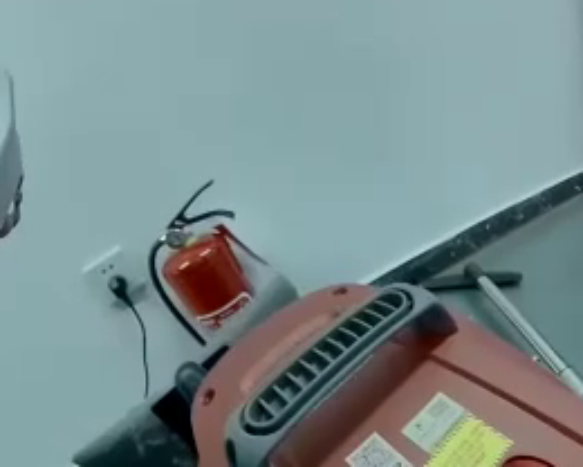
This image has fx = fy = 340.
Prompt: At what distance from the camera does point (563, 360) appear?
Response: The camera is 17.9 in from point (563, 360).

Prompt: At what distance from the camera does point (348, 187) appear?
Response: The camera is 30.6 in from point (348, 187).

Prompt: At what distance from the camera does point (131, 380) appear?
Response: The camera is 27.2 in from point (131, 380).

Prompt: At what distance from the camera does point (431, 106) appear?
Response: The camera is 31.1 in from point (431, 106).

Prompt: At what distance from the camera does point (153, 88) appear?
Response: The camera is 24.2 in from point (153, 88).

